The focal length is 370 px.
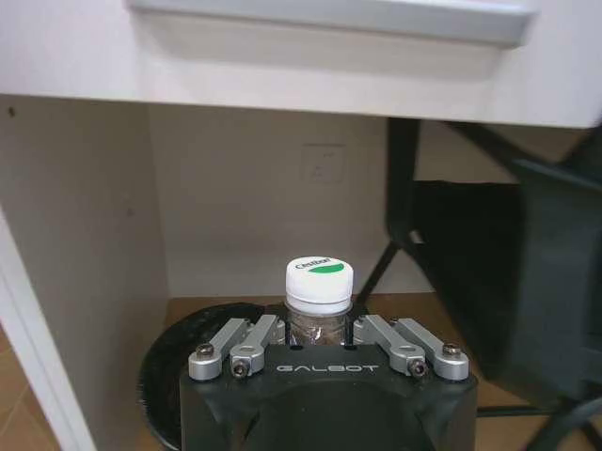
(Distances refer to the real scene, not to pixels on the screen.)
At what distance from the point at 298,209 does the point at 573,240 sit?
0.578m

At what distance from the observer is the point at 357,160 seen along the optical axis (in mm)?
778

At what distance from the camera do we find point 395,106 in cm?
25.0

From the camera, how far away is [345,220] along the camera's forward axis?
85.4 centimetres

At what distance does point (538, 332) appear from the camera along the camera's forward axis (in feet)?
1.078

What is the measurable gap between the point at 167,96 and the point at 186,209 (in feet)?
1.943

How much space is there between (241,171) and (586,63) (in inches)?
23.79

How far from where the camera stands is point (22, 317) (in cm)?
33.6

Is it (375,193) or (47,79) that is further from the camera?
(375,193)

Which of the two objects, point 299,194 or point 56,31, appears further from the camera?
point 299,194

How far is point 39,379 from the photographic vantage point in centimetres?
38.2

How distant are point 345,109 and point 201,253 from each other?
2.226 ft

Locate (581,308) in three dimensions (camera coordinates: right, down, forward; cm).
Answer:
(24.7, 6.9, 31.4)

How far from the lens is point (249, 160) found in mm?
757

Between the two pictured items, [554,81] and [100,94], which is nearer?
[100,94]

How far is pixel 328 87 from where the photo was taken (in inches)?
9.49

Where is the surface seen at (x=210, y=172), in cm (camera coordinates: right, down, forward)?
(-17.7, -11.6, 76.0)
